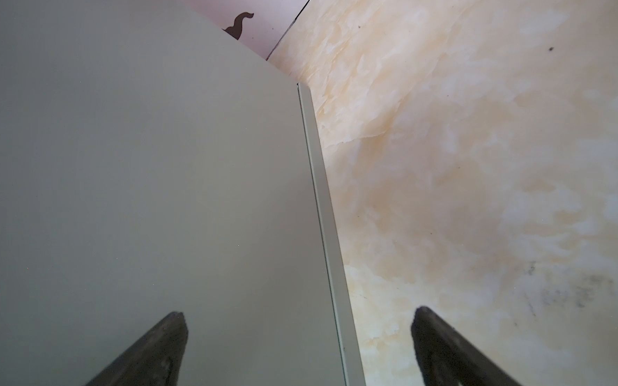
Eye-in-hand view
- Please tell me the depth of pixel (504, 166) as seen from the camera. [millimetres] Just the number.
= 151
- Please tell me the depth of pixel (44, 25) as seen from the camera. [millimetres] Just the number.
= 117
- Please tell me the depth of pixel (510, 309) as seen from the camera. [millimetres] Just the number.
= 138
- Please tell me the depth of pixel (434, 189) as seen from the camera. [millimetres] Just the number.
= 177
